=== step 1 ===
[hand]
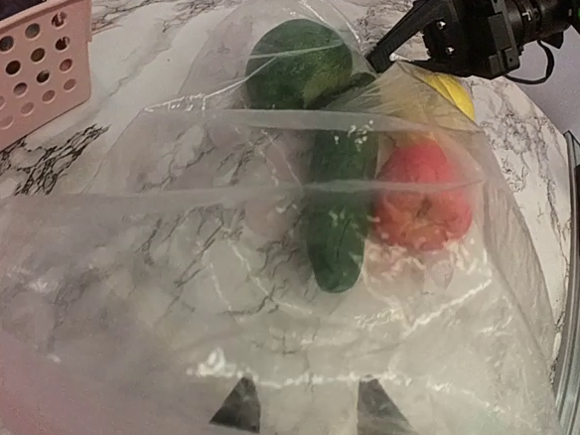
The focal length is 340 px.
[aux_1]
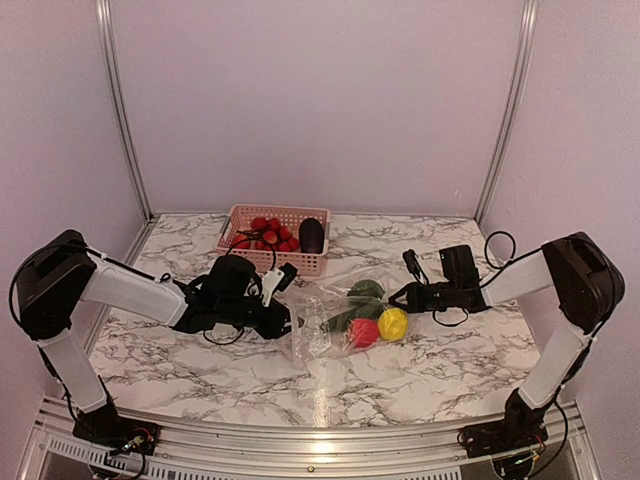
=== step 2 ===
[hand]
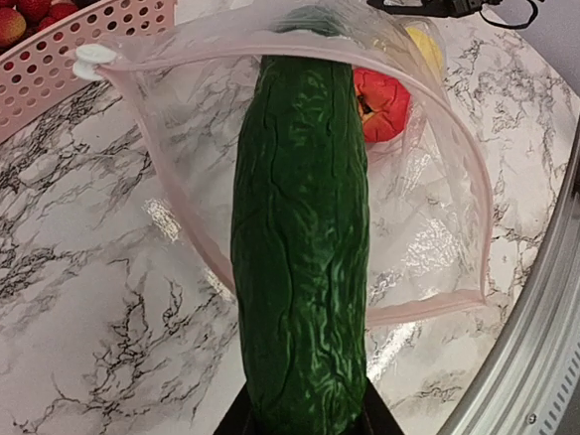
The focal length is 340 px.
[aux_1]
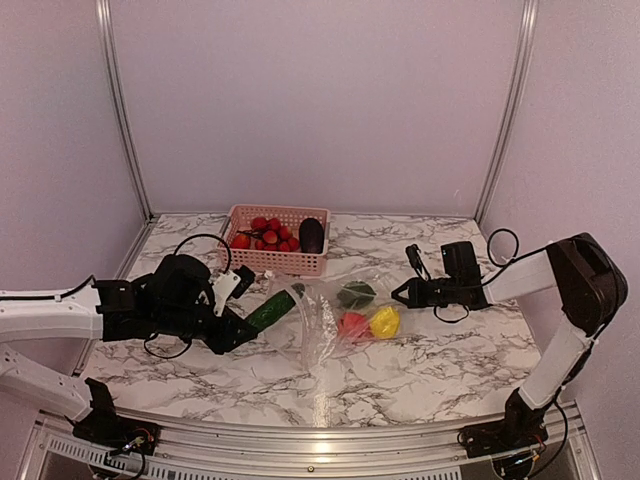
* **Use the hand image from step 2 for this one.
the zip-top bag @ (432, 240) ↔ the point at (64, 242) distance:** 28.9 cm.
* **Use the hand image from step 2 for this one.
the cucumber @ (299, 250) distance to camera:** 6.4 cm.
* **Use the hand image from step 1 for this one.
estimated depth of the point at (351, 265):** 16.4 cm.
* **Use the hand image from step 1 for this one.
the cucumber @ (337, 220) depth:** 16.9 cm.
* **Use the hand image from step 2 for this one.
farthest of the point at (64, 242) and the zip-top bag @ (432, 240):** The zip-top bag @ (432, 240).
